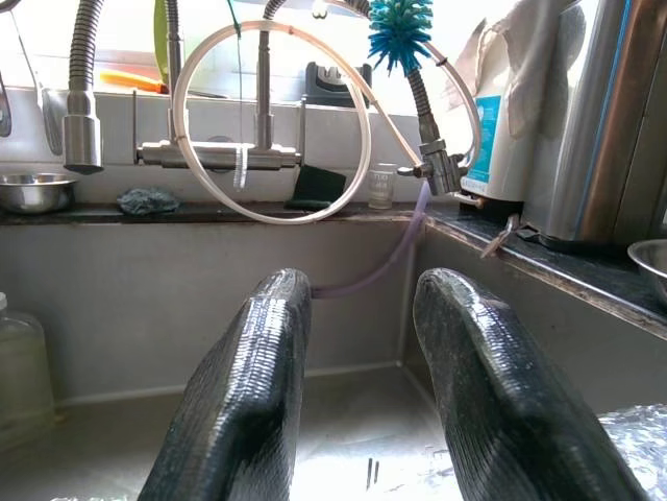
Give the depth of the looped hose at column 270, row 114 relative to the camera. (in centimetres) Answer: 48.9
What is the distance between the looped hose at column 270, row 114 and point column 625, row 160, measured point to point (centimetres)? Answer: 36.8
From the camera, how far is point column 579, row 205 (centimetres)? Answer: 40.0
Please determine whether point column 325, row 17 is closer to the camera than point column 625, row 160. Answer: no
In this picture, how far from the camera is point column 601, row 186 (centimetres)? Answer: 39.3
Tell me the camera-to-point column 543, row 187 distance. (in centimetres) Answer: 43.9
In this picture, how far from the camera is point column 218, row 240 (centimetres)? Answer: 49.1
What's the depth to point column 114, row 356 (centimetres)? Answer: 49.1
